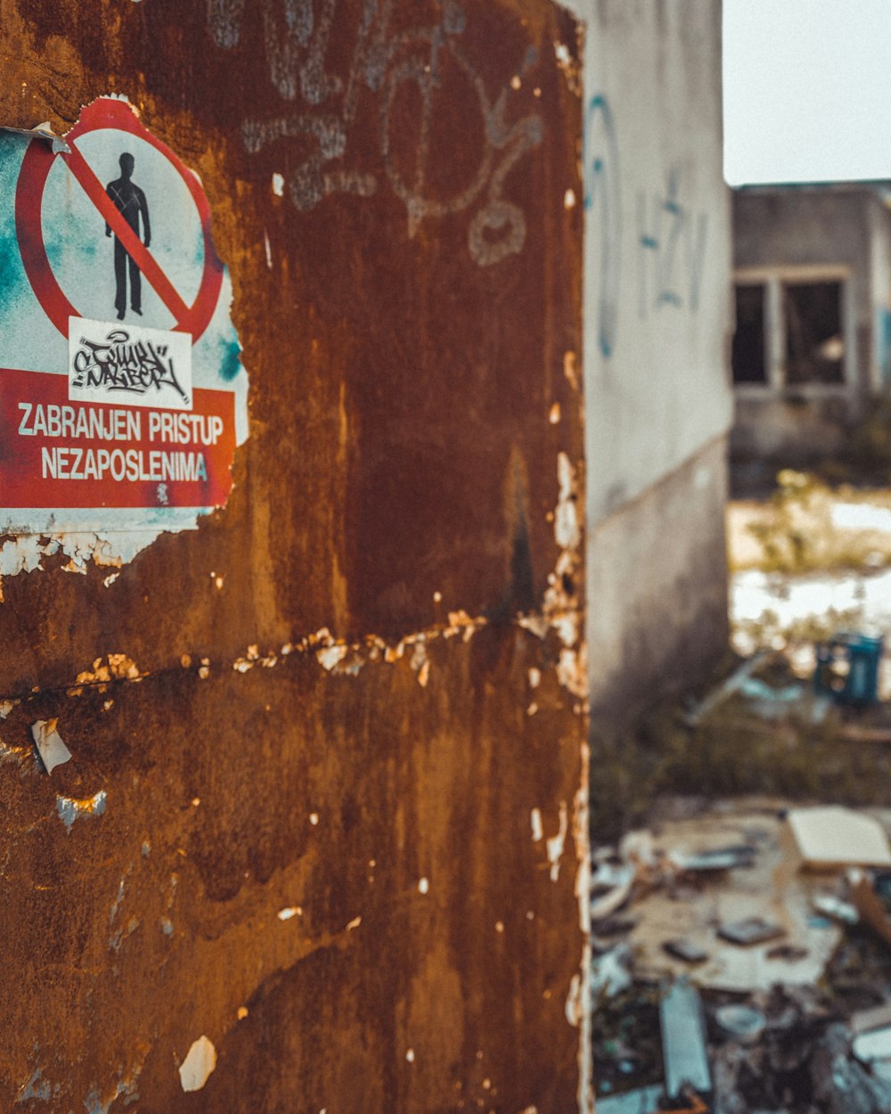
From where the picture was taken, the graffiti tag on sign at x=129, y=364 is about 4ft away.
